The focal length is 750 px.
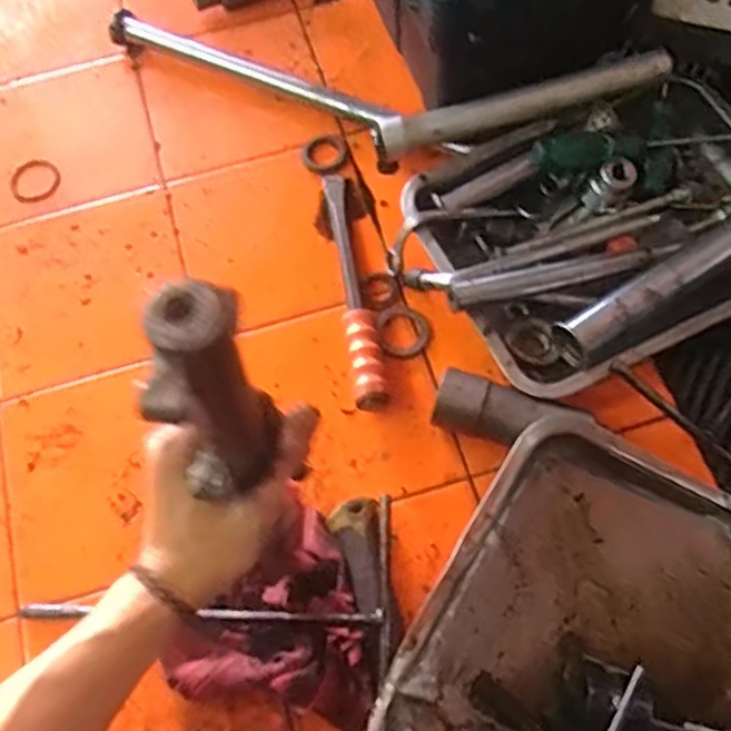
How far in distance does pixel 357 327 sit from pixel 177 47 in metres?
0.400

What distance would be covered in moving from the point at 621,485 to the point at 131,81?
0.700 metres

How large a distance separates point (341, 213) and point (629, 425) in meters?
0.353

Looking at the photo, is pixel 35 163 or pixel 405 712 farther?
pixel 35 163

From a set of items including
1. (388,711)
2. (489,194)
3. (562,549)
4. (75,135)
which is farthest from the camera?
(75,135)

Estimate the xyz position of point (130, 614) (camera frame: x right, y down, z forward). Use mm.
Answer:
(-123, 131, 389)

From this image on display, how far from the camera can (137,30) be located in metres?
0.857

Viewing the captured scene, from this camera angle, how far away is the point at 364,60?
88.0cm

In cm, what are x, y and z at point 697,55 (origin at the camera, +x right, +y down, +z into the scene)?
(34.5, -32.3, 78.2)

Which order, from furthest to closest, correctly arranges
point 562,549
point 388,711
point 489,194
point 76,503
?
point 489,194 → point 76,503 → point 562,549 → point 388,711

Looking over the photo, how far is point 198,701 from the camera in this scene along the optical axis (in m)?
0.583

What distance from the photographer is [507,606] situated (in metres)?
0.585

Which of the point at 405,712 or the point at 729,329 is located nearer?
the point at 405,712

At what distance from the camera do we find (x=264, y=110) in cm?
83.9

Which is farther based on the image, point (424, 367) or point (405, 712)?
point (424, 367)

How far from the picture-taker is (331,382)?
2.296 feet

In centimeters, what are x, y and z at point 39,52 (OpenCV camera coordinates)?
(-39.7, -38.0, 90.3)

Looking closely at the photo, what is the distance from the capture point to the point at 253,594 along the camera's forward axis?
0.610m

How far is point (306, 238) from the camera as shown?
0.764m

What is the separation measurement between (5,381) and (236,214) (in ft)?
0.930

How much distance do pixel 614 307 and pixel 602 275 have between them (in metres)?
0.053

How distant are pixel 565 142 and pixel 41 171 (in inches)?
21.93

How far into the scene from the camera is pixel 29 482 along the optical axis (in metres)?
0.671
